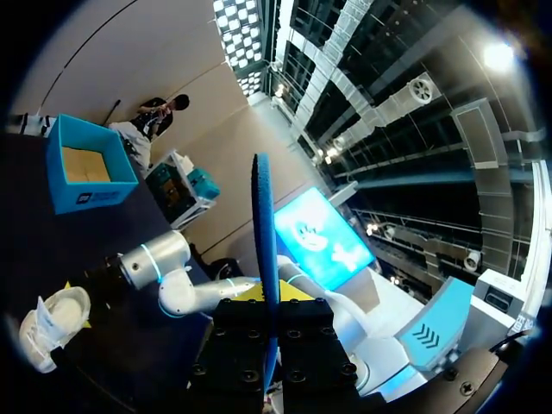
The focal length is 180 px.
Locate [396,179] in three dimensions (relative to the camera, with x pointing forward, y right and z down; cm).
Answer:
(381.4, 307.0, -79.1)

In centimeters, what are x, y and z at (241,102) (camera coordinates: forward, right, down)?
(229.9, -47.5, -159.3)

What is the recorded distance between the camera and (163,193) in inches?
71.31

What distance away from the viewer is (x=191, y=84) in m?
1.727

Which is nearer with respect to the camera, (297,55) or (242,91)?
(242,91)

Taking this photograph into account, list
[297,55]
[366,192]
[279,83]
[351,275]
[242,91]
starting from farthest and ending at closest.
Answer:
[366,192], [279,83], [297,55], [242,91], [351,275]

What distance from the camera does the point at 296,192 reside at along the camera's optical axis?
2241 millimetres

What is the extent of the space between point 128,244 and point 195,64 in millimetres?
2135

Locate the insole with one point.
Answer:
(263,241)

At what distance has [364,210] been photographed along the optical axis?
19.940 ft

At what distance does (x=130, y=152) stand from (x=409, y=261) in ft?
24.850

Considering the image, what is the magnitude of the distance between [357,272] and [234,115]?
2540 mm

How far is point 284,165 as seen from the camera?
7.514 ft

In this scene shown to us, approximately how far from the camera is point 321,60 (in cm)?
264.0

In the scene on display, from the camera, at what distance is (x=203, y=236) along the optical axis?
222.0cm

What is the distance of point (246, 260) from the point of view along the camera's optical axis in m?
2.175

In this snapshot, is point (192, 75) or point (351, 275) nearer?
point (351, 275)

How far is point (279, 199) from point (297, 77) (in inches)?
157.57
